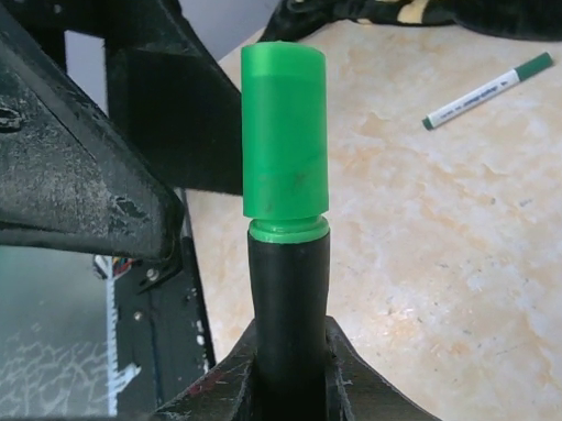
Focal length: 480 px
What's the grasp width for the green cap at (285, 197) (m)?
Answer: 0.015 m.
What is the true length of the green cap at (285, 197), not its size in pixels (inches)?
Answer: 1.4 in.
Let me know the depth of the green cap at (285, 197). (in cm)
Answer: 8.7 cm.
